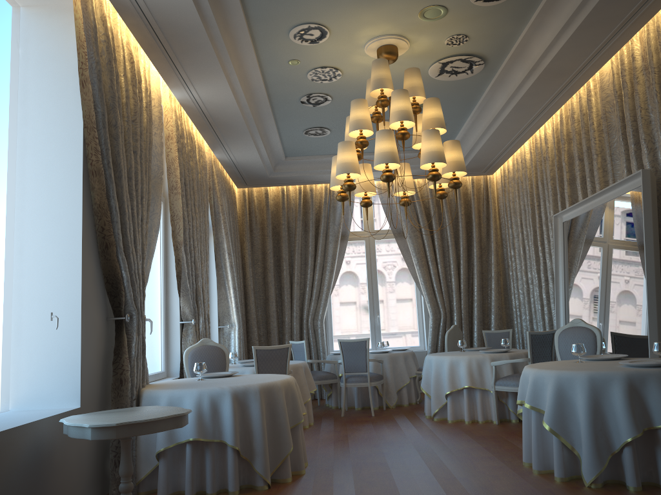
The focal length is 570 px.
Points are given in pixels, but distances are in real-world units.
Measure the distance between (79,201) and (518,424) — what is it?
18.0 feet

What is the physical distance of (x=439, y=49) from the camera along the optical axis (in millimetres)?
6465

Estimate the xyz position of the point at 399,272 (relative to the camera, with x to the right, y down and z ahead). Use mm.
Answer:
(2131, 770, 17747)

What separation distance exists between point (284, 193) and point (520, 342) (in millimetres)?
5154

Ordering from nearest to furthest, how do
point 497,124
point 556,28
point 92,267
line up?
point 92,267, point 556,28, point 497,124

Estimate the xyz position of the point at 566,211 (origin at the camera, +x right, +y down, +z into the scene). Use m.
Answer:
(3.05, -0.46, 7.39)

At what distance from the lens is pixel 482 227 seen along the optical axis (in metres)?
11.2

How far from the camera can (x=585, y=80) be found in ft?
22.6

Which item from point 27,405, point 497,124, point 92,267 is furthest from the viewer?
point 497,124

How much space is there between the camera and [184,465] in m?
4.63

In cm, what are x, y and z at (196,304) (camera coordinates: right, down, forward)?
(-173, 74, 739)

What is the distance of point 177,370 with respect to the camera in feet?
23.4

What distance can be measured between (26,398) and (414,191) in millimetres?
4373

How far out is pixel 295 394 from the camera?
203 inches

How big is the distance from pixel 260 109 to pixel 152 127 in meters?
2.05

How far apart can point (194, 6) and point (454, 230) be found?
24.3 ft

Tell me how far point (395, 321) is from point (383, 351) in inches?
335

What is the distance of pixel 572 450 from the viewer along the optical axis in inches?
174

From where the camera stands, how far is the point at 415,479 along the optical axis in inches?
183

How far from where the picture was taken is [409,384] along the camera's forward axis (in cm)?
924

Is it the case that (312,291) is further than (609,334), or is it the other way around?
(312,291)

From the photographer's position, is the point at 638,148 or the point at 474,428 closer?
the point at 638,148

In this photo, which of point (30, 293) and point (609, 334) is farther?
point (609, 334)
